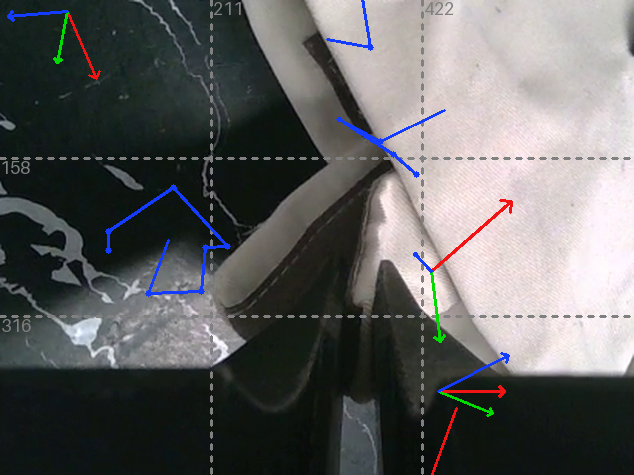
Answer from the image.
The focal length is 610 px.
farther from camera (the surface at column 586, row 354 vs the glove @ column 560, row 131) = The surface at column 586, row 354
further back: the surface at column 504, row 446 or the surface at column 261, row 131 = The surface at column 261, row 131
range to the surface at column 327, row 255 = 14.2 centimeters
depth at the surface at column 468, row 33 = 14.3 centimeters
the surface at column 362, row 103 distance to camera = 13.7 centimeters
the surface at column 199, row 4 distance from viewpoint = 14.4 centimeters
